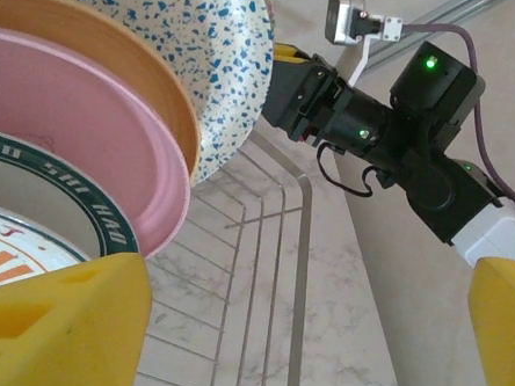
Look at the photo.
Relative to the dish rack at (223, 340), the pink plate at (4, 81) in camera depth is closer.
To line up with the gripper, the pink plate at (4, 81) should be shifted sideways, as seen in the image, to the right.
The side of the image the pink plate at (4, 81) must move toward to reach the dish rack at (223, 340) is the right.
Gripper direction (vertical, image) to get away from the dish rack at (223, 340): up.
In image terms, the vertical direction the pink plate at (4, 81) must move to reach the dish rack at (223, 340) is down.
